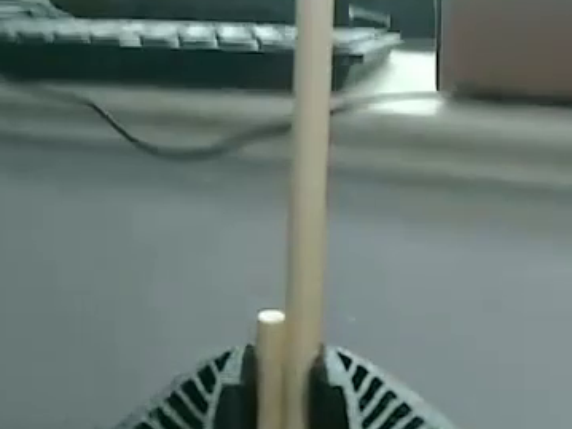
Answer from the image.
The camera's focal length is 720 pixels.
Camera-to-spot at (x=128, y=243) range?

18.3 in.

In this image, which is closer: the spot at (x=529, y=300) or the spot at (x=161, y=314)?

The spot at (x=529, y=300).

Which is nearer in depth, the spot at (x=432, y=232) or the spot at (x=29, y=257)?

The spot at (x=432, y=232).

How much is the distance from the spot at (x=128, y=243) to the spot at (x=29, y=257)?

3.5 in.

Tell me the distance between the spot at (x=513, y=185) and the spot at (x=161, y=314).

9.7 in.

